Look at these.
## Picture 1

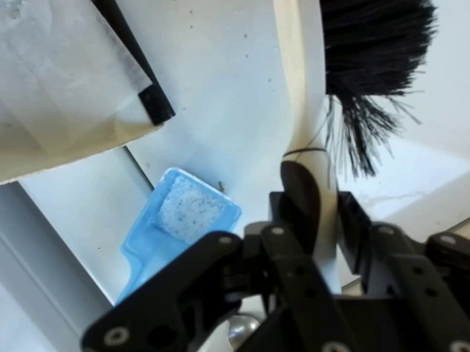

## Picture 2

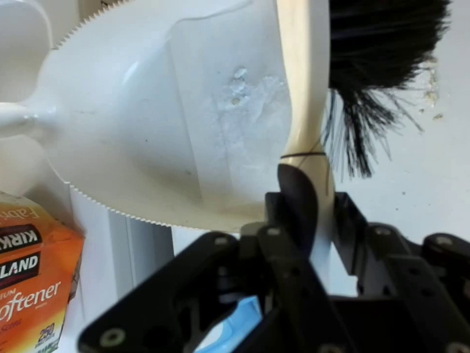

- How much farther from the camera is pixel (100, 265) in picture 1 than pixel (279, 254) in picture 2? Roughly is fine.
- 20 centimetres
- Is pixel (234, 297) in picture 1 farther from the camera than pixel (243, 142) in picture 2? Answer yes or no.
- No
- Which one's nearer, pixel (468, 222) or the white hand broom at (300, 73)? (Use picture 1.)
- The white hand broom at (300, 73)
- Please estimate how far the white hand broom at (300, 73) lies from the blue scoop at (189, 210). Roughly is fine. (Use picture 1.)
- 17 centimetres
